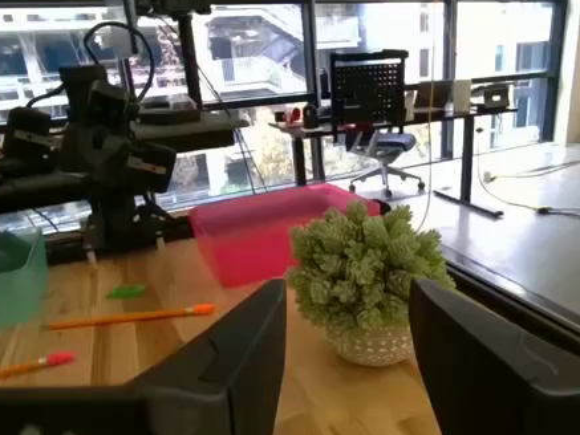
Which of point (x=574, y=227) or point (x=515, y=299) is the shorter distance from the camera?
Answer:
Of the two, point (x=574, y=227) and point (x=515, y=299), the one nearest the camera is point (x=515, y=299).
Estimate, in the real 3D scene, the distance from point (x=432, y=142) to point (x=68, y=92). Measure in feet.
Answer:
From point (x=432, y=142) to point (x=68, y=92) it is 13.3 feet.
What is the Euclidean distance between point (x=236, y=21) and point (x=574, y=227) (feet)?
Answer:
The 3D distance between point (x=236, y=21) and point (x=574, y=227) comes to 10.0 feet.
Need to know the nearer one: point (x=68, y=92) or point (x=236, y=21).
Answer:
Out of point (x=68, y=92) and point (x=236, y=21), closest to the camera is point (x=68, y=92).
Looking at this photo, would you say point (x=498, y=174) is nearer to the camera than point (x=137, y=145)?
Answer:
nope
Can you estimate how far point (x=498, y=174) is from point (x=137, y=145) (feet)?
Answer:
In the real scene, point (x=137, y=145) and point (x=498, y=174) are separated by 13.6 feet, point to point.
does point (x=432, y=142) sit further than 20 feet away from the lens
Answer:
nope
